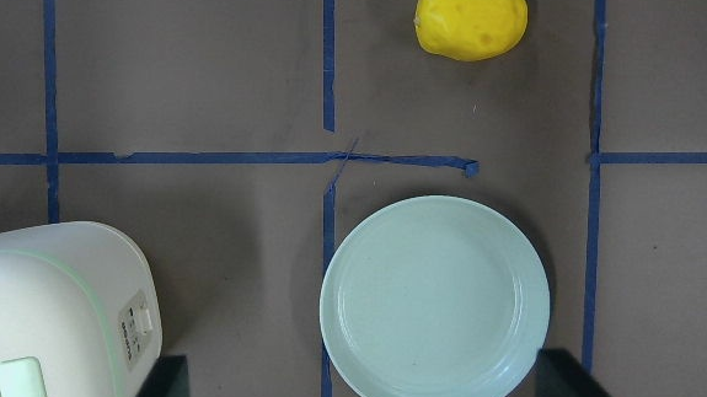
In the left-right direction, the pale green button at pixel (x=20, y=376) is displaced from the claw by 18.4 centimetres left.
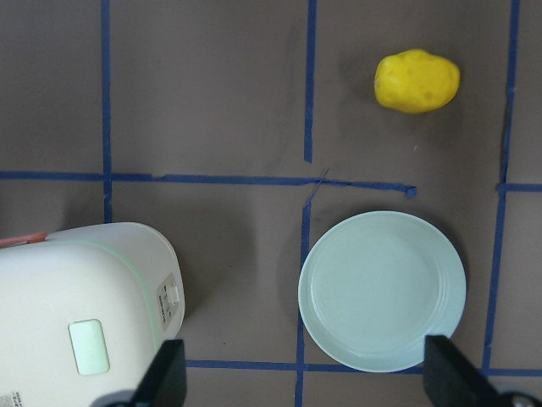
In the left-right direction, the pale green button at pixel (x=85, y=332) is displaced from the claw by 16.1 centimetres left.
